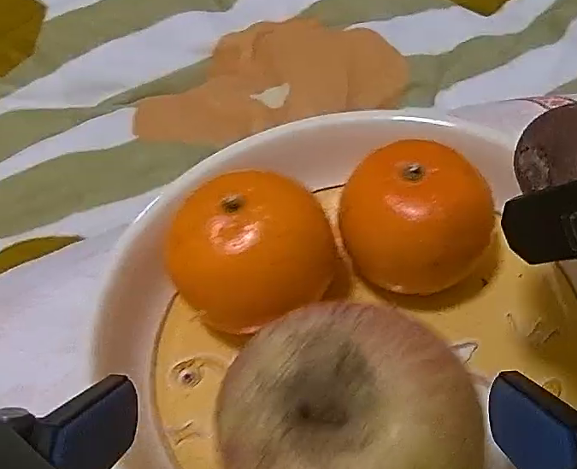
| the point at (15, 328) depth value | 26.4 cm. |
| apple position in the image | (350, 428) |
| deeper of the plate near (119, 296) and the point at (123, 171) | The point at (123, 171). |
